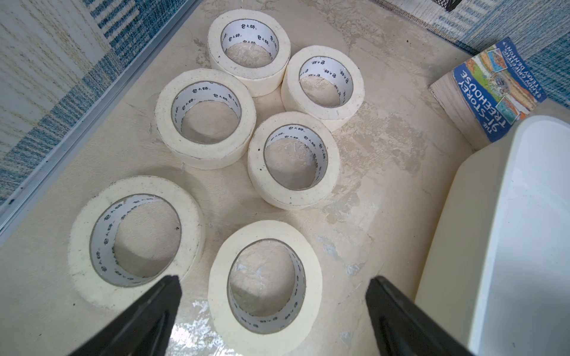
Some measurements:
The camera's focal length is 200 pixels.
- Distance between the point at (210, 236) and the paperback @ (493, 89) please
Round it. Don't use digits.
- fifty centimetres
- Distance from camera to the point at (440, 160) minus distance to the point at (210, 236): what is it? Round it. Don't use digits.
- eight centimetres
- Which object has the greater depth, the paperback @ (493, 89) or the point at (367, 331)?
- the paperback @ (493, 89)
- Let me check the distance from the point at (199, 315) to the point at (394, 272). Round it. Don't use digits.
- twenty-four centimetres
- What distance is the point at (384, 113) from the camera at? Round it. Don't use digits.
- thirty-two centimetres
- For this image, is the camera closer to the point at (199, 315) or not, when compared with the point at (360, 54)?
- yes
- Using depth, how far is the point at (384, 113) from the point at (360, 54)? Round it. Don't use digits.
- eleven centimetres
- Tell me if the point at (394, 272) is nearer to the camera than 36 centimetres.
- yes
